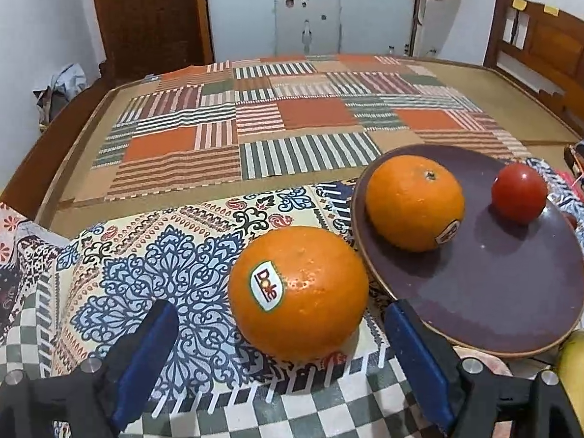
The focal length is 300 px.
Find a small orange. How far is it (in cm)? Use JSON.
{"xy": [296, 286], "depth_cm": 11.7}
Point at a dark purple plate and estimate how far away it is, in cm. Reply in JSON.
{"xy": [504, 288], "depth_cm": 15.5}
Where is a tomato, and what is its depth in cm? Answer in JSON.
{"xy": [520, 191], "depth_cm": 17.0}
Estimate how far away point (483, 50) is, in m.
1.245
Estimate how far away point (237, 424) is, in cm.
12.4
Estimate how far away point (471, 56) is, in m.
1.366
